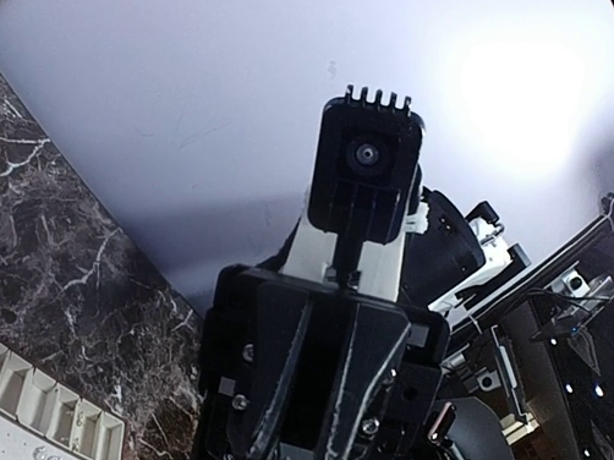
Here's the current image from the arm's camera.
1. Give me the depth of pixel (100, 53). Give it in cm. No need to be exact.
57 centimeters
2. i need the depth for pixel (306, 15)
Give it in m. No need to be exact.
0.58 meters
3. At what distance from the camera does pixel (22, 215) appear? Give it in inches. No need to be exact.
15 inches
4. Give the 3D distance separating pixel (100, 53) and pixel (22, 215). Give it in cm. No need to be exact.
33 centimeters
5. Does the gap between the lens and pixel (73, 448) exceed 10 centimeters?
Yes
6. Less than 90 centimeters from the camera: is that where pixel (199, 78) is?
Yes
